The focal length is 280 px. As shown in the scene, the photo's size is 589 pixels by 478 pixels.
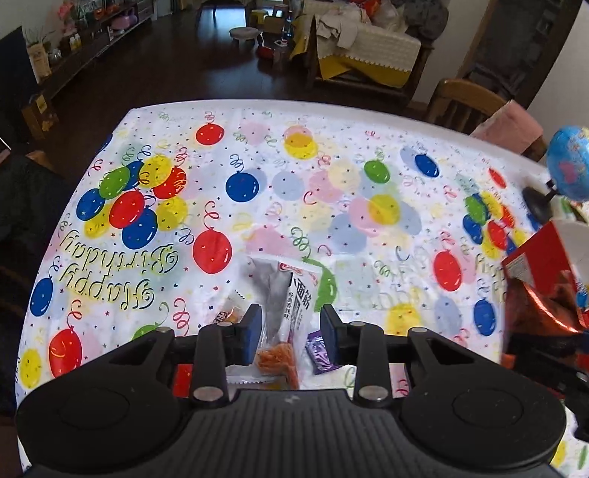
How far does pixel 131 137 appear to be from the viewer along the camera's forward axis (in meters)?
0.346

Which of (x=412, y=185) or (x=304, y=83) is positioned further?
(x=304, y=83)

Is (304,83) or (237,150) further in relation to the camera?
(304,83)

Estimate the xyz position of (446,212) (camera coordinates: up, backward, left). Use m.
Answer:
(0.037, -0.346, -0.208)

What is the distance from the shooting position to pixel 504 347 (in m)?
0.251

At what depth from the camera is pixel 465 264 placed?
0.305 meters

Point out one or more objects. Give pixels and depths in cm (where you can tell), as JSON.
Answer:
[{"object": "purple wrapper", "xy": [319, 352]}, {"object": "balloon tablecloth", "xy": [332, 188], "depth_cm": 33.7}, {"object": "grey snack packet", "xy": [285, 294]}]

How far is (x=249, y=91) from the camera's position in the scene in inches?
68.50

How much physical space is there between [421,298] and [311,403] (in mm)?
256

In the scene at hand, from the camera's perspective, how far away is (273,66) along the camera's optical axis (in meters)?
1.981

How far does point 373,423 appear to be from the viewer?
49 mm

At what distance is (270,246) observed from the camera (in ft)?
0.932

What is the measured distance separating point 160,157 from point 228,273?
0.194m

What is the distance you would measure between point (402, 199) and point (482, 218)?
0.144m

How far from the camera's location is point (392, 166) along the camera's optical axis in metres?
0.377

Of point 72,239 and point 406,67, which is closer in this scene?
point 72,239

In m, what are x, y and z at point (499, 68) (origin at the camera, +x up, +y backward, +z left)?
(2.103, -2.281, -2.513)

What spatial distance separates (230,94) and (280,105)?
1.541 metres
